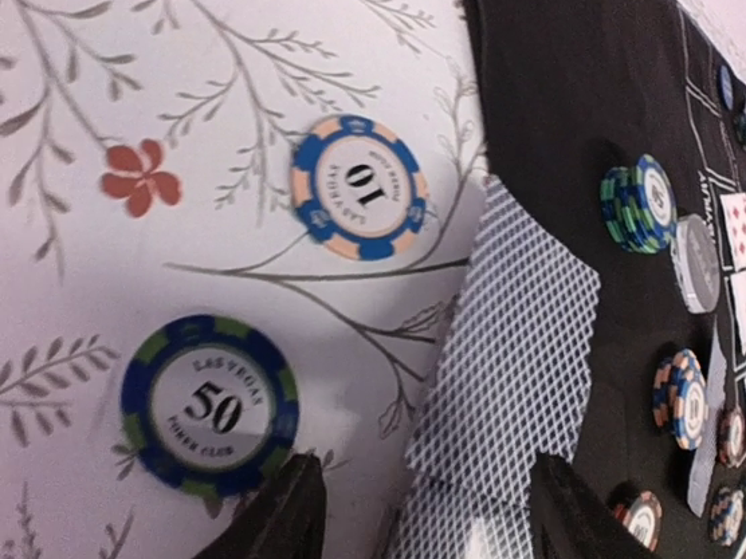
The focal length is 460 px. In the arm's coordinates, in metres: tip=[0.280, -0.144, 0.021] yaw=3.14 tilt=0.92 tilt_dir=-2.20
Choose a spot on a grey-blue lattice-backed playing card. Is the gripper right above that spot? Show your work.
Grey-blue lattice-backed playing card: at (507, 397)
Spot straight below the gripper: (383, 461)
Gap right in the picture ≈ 0.038 m
Gap up in the picture ≈ 0.015 m
Picture right, in the arm's axes = (cos(yaw), sin(yaw)) = (cos(3.14), sin(3.14)) = (-1.000, 0.002)
Picture up, in the arm's axes = (-sin(yaw), cos(yaw)) = (-0.002, -1.000)
Move = gap right · picture right + gap up · picture up = 0.038 · (-1.000, 0.002) + 0.015 · (-0.002, -1.000) = (-0.038, -0.015) m
Goal = tip + move = (0.280, -0.144) + (-0.038, -0.015) = (0.242, -0.159) m
Length of the move = √((-0.038)² + (-0.015)²) = 0.041 m
Lined up (within 0.02 m)? 0.041 ≥ 0.02, so no
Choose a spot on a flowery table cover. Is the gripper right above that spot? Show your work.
Flowery table cover: at (171, 56)
Spot straight below the gripper: (383, 461)
Gap right in the picture ≈ -0.064 m
Gap up in the picture ≈ 0.095 m
Picture right, in the arm's axes = (cos(yaw), sin(yaw)) = (cos(3.14), sin(3.14)) = (-1.000, 0.002)
Picture up, in the arm's axes = (-sin(yaw), cos(yaw)) = (-0.002, -1.000)
Move = gap right · picture right + gap up · picture up = -0.064 · (-1.000, 0.002) + 0.095 · (-0.002, -1.000) = (0.064, -0.095) m
Goal = tip + move = (0.280, -0.144) + (0.064, -0.095) = (0.344, -0.239) m
Length of the move = √(0.064² + (-0.095)²) = 0.115 m
Lined up (within 0.02 m)? 0.115 ≥ 0.02, so no
